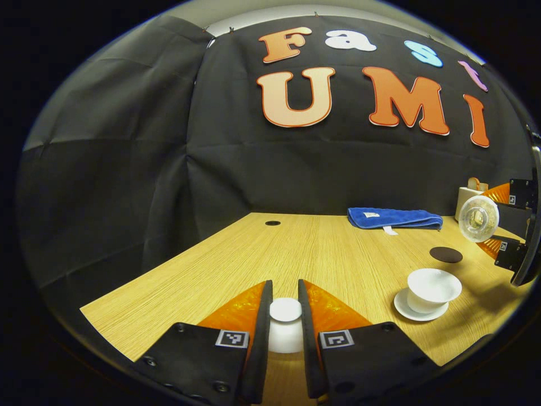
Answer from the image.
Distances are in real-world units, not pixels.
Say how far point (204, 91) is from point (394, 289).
102.3 cm

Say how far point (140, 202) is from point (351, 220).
79.3 cm

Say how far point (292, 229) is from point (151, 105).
74.4 cm

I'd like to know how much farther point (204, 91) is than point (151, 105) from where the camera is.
20.0 cm

